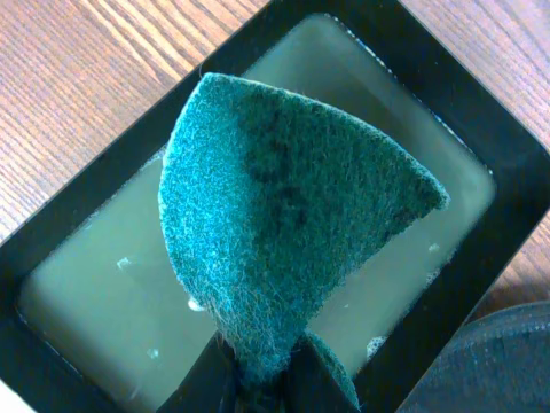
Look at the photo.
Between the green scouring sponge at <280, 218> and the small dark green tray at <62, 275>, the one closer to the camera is the green scouring sponge.
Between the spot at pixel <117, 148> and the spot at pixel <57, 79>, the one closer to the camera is the spot at pixel <117, 148>.
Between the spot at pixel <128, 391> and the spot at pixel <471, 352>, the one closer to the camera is the spot at pixel <128, 391>.
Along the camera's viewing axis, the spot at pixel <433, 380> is 22 centimeters out.
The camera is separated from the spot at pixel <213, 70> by 20 centimeters.
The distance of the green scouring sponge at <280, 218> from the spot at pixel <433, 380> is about 20 centimeters.
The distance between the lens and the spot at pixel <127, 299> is 20 centimeters.
